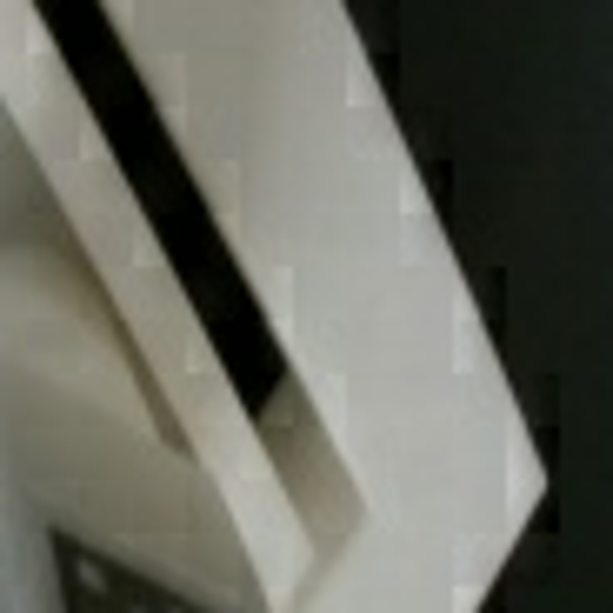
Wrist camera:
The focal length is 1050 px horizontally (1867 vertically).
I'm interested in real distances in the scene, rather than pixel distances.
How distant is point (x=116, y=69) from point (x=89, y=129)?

0.014 metres

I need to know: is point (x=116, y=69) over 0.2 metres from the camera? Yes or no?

no

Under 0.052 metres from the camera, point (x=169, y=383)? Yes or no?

no

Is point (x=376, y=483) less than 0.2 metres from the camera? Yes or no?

yes

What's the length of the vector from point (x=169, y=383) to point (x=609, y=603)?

0.102 metres

